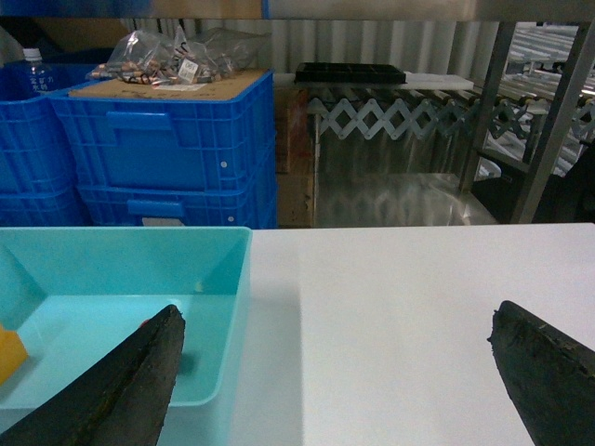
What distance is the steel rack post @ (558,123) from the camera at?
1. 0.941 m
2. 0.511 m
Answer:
1
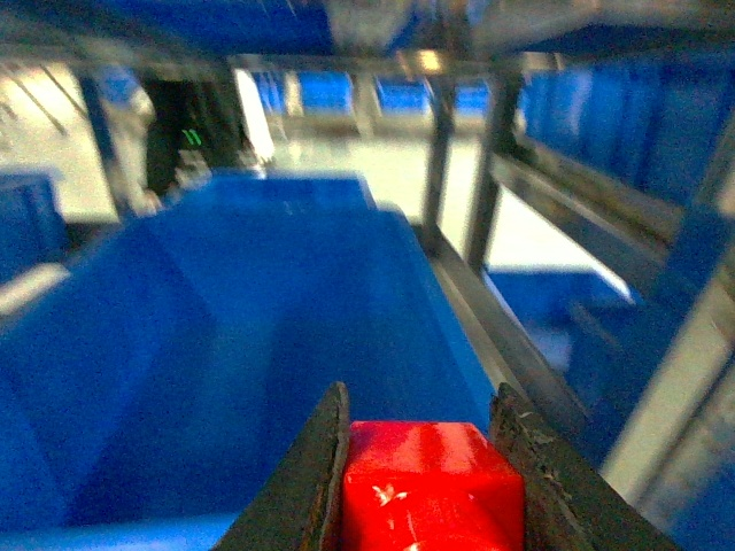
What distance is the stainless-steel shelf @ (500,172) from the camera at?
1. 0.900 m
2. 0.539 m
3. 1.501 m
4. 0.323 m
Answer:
1
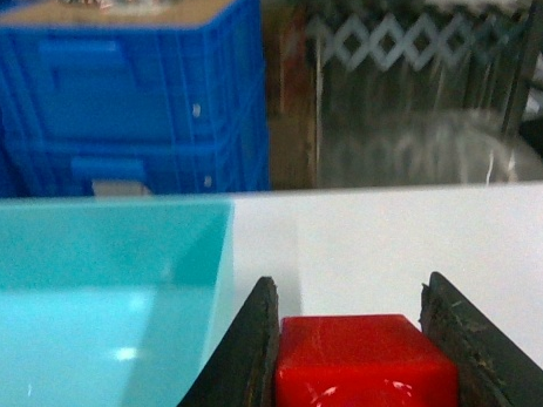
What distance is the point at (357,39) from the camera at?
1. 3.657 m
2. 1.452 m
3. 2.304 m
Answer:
2
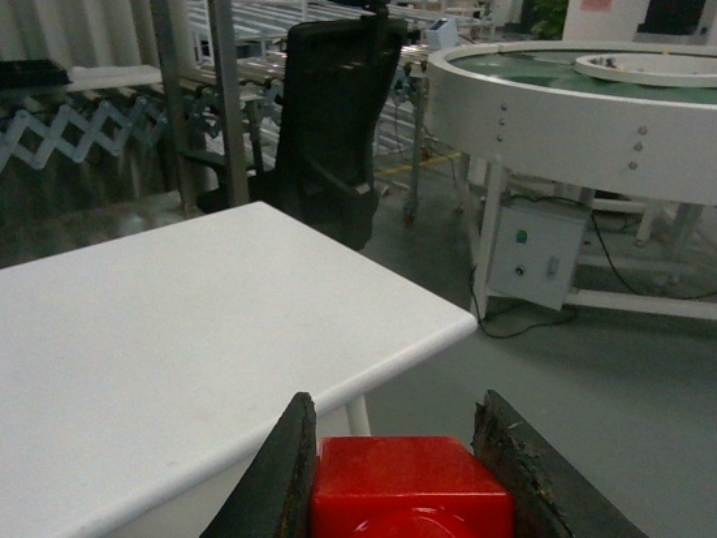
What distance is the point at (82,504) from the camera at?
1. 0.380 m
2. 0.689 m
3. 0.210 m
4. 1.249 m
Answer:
1
